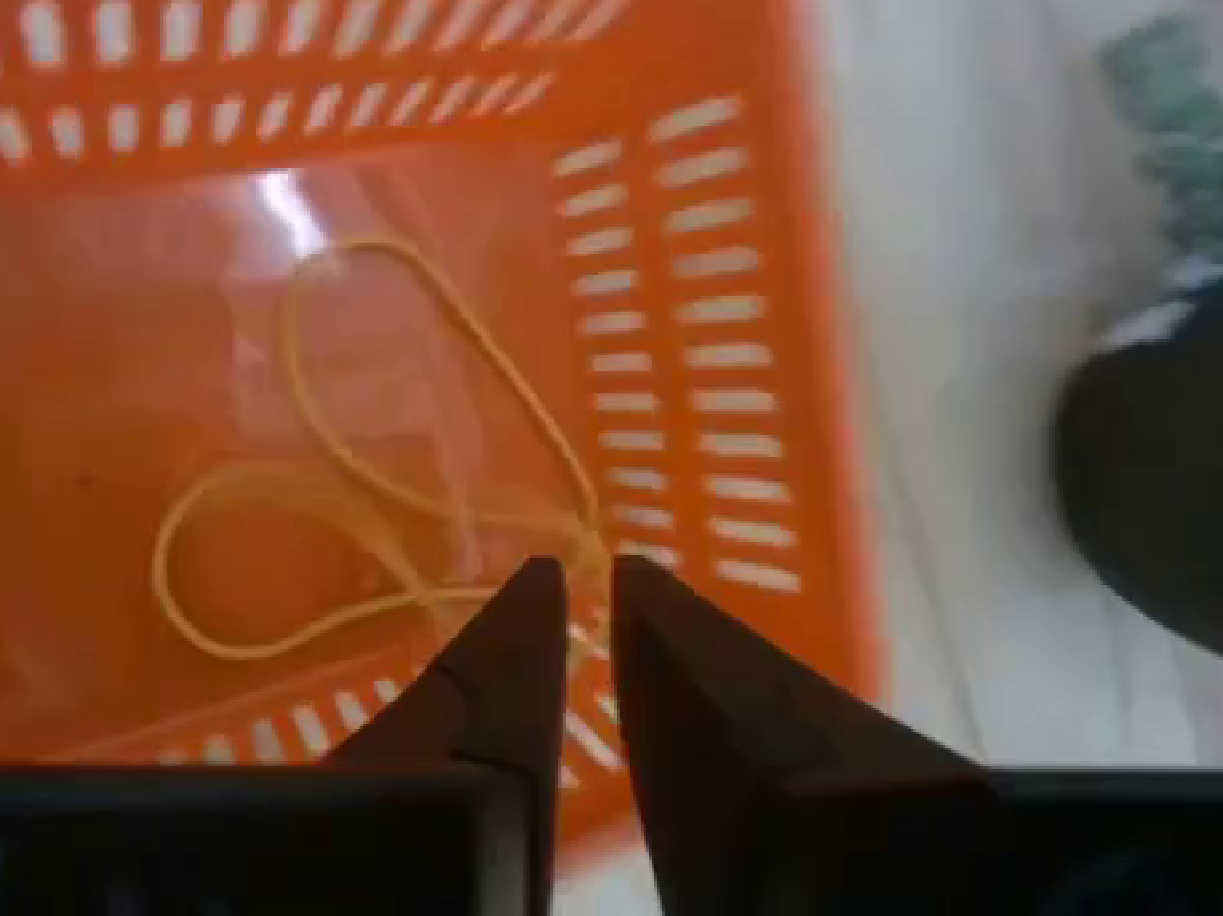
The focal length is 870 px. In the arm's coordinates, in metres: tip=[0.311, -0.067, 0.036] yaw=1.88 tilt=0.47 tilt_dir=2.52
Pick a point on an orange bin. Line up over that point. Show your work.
Orange bin: pixel (12, 158)
Where the gripper would land: (454, 520)
Offset right in the picture ≈ -0.066 m
Offset up in the picture ≈ 0.055 m
Picture right, in the arm's axes = (cos(yaw), sin(yaw)) = (cos(1.88), sin(1.88)) = (-0.304, 0.953)
Picture up, in the arm's axes = (-sin(yaw), cos(yaw)) = (-0.953, -0.304)
Move = offset right · picture right + offset up · picture up = -0.066 · (-0.304, 0.953) + 0.055 · (-0.953, -0.304) = (-0.032, -0.080) m
New position = tip + move = (0.311, -0.067) + (-0.032, -0.080) = (0.279, -0.147) m
Distance to move = √((-0.032)² + (-0.080)²) = 0.086 m
Lined up already (within 0.02 m)? 0.086 ≥ 0.02, so no
